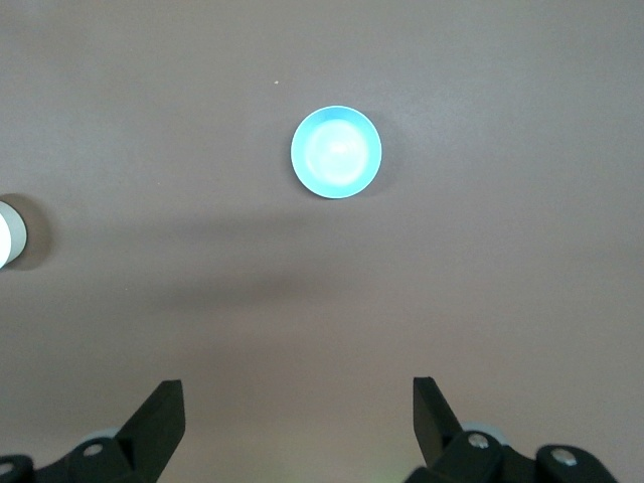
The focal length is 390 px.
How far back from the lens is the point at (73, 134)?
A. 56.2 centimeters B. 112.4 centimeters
A.
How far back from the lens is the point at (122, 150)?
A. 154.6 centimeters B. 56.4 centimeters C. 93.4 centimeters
B.
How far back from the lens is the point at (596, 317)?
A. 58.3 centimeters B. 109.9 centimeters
A.
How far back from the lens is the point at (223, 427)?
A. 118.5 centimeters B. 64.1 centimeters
B.
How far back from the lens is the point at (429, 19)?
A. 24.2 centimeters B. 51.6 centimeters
B.
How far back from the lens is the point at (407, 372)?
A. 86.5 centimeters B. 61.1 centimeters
B.
